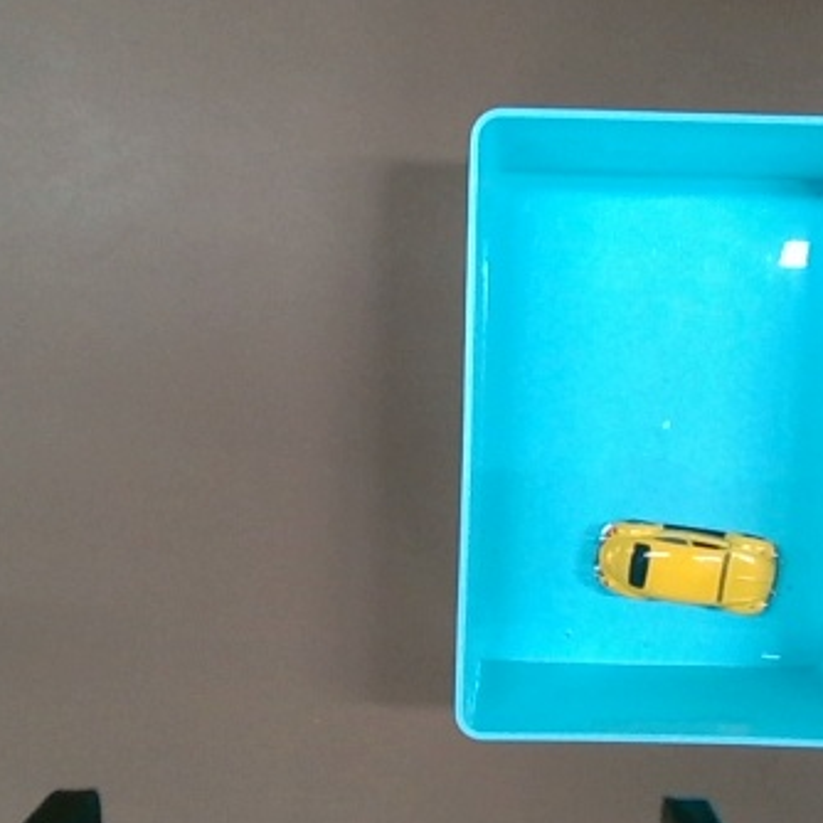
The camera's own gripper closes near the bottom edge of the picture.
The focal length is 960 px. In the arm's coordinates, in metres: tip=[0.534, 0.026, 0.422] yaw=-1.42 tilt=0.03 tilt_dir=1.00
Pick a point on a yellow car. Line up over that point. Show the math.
Yellow car: at (651, 560)
Spot straight below the gripper: (443, 503)
Gap right in the picture ~ 0.121 m
Gap up in the picture ~ -0.031 m
Picture right, in the arm's axes = (cos(yaw), sin(yaw)) = (cos(-1.42), sin(-1.42)) = (0.150, -0.989)
Picture up, in the arm's axes = (-sin(yaw), cos(yaw)) = (0.989, 0.150)
Move = gap right * picture right + gap up * picture up = 0.121 * (0.150, -0.989) + (-0.031) * (0.989, 0.150) = (-0.013, -0.124) m
Target = tip + move = (0.534, 0.026) + (-0.013, -0.124) = (0.521, -0.098) m
Length of the move = sqrt((-0.013)**2 + (-0.124)**2) = 0.125 m
Lined up before moving (within 0.02 m)? 0.125 >= 0.02, so no
